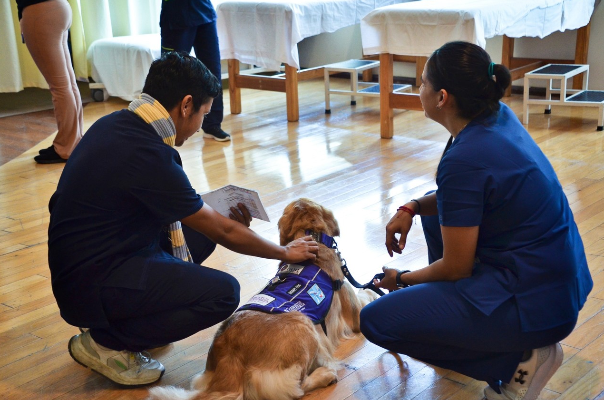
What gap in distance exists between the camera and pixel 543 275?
148 cm

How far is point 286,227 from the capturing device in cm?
199

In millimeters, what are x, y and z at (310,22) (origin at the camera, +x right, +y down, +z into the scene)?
(65, -1305, 4632)

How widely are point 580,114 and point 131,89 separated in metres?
3.88

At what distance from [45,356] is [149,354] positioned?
0.35m

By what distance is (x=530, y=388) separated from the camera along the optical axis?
1.55 meters

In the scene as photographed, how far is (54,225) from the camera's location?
1675 millimetres

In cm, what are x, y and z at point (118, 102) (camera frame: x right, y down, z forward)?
(-177, -95, 609)

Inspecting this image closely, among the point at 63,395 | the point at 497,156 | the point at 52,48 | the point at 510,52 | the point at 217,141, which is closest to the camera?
the point at 497,156

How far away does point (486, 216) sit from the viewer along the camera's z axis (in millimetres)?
1512

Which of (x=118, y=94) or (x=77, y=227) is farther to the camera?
(x=118, y=94)

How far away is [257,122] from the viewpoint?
16.7 ft

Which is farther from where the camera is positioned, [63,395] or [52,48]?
[52,48]

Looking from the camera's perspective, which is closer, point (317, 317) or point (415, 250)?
point (317, 317)

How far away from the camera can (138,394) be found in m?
1.79

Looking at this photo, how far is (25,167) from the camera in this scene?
4085mm

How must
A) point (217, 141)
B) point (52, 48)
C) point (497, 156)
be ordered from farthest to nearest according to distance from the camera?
1. point (217, 141)
2. point (52, 48)
3. point (497, 156)

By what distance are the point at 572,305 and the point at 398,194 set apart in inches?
71.5

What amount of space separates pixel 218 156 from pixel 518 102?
269 centimetres

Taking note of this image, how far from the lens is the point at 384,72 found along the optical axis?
14.1 ft

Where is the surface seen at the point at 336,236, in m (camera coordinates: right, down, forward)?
(0.11, 0.12, 2.05)

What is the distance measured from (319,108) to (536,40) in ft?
6.57

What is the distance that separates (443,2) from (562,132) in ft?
3.96
